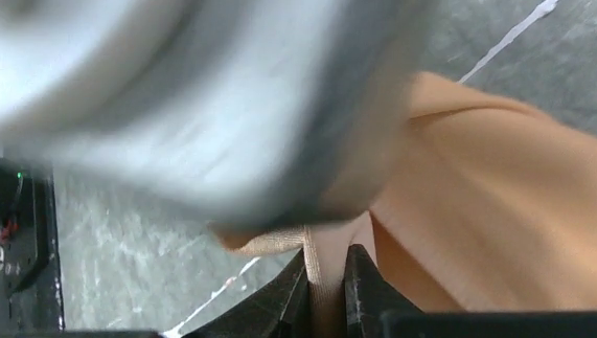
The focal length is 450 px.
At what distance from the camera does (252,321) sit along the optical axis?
0.272 feet

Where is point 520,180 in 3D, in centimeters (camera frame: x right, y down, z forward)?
(7.6, 0.4, 14.8)

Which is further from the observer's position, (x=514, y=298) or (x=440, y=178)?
(x=440, y=178)

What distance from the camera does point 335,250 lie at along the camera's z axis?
0.130m

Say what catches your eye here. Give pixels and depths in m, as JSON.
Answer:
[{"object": "napkin", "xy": [580, 262], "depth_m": 0.130}]

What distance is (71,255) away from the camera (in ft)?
1.283

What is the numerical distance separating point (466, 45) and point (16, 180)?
0.443 meters

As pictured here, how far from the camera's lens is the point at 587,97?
14.6cm

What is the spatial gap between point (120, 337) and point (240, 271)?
0.706ft

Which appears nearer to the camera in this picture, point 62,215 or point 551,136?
point 551,136

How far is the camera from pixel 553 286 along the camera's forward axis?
13.4 centimetres

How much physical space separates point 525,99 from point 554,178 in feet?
0.114

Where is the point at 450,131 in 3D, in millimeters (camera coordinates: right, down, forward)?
(57, -14, 167)

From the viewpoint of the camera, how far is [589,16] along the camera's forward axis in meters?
0.153

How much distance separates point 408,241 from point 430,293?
0.066ft

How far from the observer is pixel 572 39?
0.508ft

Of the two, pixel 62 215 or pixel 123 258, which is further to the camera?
pixel 62 215

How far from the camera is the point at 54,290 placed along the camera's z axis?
0.393 metres
